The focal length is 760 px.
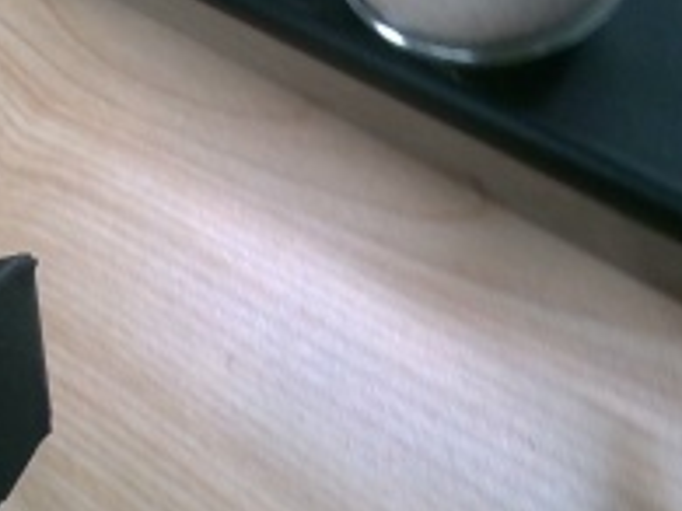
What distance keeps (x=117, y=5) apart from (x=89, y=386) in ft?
0.31

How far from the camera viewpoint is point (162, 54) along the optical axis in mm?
171

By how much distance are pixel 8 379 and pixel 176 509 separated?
51 mm

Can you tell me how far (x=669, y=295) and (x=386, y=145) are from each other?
0.197 ft

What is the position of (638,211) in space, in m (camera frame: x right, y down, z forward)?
(0.051, -0.008, 0.132)

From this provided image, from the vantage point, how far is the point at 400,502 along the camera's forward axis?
0.12 meters

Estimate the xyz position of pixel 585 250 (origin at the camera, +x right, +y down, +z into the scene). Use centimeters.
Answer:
(4.5, -0.1, 14.1)

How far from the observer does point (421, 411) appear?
5.06 inches

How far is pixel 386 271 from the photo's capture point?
0.14m

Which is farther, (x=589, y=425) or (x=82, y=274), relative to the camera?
(x=82, y=274)

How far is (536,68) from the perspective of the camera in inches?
5.64

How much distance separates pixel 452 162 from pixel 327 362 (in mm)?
48

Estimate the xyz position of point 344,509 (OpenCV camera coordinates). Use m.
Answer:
(0.000, 0.040, 0.122)

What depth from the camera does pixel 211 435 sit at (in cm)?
12.9

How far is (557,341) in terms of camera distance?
13.3 cm

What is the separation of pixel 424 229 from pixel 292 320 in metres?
0.03

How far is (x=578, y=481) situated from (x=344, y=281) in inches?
2.04

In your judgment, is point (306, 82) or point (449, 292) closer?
point (449, 292)

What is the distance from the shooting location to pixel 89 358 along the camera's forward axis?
13.8 cm

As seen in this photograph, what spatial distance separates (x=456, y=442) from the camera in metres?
0.13

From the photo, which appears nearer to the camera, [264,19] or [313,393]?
[313,393]
